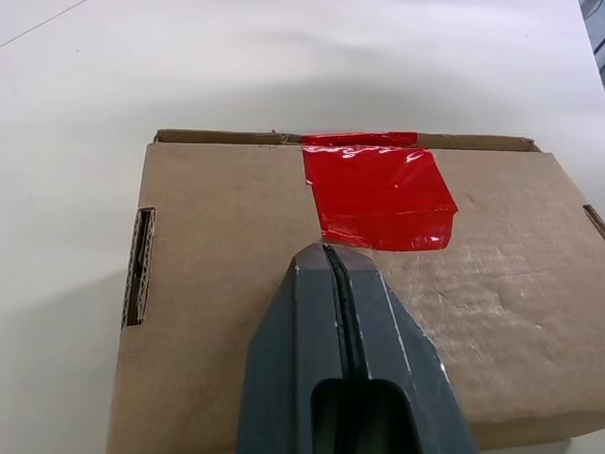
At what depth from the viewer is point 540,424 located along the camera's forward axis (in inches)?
3.67

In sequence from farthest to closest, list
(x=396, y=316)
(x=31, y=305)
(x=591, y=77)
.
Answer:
(x=591, y=77)
(x=31, y=305)
(x=396, y=316)

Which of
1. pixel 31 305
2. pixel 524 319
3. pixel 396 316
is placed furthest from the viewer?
pixel 31 305

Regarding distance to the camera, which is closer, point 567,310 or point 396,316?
point 396,316

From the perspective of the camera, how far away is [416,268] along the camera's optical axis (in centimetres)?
10.6

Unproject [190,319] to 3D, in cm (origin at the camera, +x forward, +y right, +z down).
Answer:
(8.9, -2.5, 2.1)

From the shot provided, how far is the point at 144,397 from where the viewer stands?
7.8 centimetres

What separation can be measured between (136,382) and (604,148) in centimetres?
27.8

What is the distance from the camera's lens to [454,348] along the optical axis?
0.092 meters

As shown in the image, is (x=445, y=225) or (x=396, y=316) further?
(x=445, y=225)

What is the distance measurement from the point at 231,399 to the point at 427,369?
40 mm

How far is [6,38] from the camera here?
230mm

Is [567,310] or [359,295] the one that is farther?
[567,310]

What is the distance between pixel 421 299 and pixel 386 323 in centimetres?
3.7

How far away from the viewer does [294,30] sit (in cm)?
27.2

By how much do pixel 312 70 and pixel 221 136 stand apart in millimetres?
137

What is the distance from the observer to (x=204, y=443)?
0.243ft

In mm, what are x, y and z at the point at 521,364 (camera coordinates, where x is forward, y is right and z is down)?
(90, 50, 31)

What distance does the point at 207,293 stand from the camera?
93 mm

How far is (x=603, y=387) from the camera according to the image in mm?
89

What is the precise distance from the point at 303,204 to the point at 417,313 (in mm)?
43

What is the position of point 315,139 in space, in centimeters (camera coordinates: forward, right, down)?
(13.4, 0.4, -2.9)

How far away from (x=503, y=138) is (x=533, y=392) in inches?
3.73
